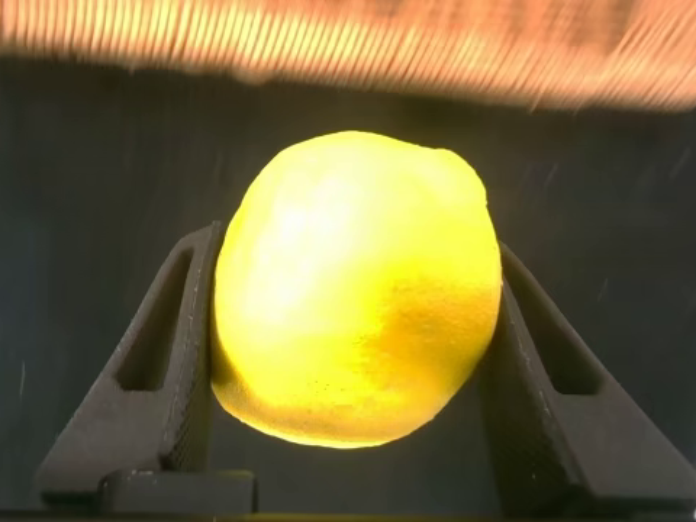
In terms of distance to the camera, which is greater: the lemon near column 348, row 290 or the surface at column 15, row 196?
The surface at column 15, row 196
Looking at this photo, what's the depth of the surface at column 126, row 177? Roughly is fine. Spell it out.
Twenty-two centimetres
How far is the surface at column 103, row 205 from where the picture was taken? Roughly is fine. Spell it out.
Twenty-two centimetres
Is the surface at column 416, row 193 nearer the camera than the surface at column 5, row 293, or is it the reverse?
The surface at column 416, row 193
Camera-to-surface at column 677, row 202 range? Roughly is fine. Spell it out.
Twenty-seven centimetres
